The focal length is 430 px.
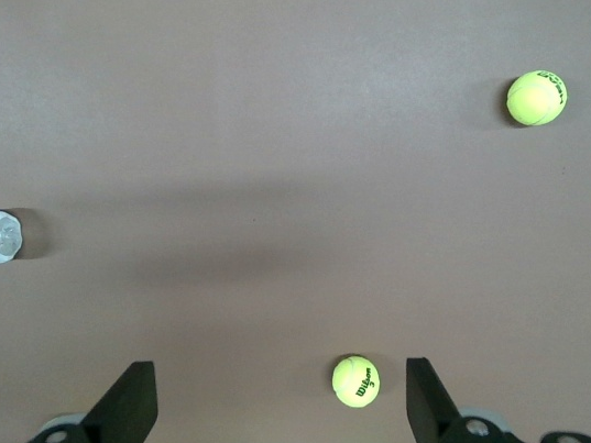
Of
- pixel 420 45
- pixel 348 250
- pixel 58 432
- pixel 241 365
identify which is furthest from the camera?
pixel 241 365

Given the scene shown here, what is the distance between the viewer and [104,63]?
1.871 feet

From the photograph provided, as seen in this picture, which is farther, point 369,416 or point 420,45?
point 369,416

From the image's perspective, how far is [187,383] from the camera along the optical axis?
674mm

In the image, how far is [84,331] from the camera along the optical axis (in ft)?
2.18

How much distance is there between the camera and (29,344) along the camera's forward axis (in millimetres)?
673

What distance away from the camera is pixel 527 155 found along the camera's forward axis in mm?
567

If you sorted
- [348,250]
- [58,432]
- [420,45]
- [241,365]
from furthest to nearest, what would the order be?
[241,365], [348,250], [420,45], [58,432]

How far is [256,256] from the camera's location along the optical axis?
0.62 meters

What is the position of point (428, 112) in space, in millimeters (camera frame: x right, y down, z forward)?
(179, -146, 562)

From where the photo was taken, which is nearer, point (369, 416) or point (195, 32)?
point (195, 32)

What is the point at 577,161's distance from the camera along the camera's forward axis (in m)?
0.56

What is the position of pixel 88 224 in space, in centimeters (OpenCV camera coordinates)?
(-29.9, 0.5, 62.5)

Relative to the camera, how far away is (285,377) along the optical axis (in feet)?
2.18

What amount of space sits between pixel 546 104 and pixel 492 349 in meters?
0.36

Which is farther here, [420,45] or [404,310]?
[404,310]

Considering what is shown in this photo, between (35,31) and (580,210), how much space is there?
30.78 inches

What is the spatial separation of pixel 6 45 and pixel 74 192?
0.21 metres

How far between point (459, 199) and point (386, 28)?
0.25 metres

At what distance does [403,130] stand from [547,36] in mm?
219

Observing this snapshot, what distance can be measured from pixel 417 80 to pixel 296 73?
161mm

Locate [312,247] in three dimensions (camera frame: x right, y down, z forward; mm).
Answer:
(24, 38, 614)

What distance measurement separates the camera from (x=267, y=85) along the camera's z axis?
566mm
